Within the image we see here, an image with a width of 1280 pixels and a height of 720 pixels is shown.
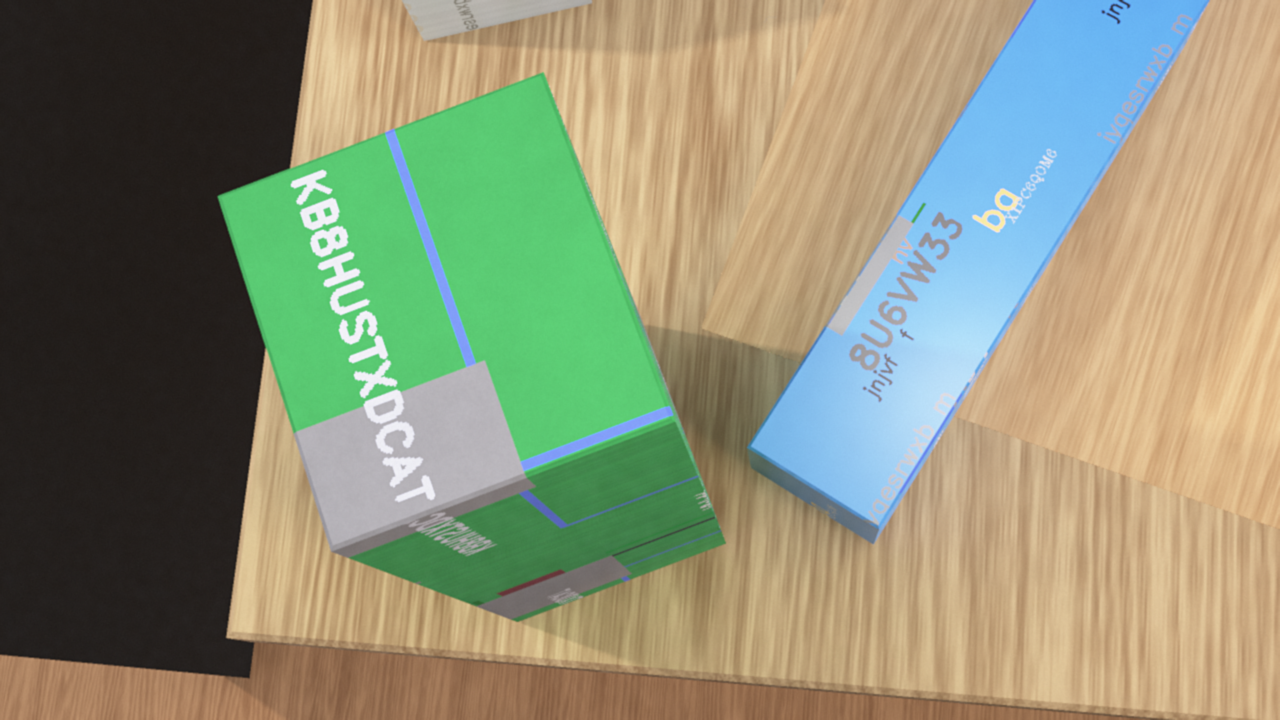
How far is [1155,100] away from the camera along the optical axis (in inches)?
20.18

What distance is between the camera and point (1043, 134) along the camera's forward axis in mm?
473

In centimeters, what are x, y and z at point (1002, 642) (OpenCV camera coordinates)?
(10.3, 8.1, 48.3)

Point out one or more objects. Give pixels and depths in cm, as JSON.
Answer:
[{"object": "box", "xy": [469, 361], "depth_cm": 30.5}]

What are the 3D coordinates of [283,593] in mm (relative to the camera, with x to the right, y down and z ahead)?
(-107, 70, 506)

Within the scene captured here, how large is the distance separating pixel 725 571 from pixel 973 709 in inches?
28.73

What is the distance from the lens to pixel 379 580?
0.504 m

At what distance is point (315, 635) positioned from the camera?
50.2cm

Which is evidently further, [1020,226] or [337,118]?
[337,118]

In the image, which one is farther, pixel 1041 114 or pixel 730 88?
pixel 730 88

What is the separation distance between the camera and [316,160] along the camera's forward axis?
1.038 feet

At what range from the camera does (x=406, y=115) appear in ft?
1.755

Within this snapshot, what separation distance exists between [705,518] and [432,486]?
0.463ft

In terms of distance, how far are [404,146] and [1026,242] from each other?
21.4cm

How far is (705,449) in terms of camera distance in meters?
0.503

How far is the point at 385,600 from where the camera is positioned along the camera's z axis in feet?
1.648

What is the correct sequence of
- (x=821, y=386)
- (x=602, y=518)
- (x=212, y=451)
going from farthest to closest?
(x=212, y=451), (x=821, y=386), (x=602, y=518)

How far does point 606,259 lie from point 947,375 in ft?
0.591
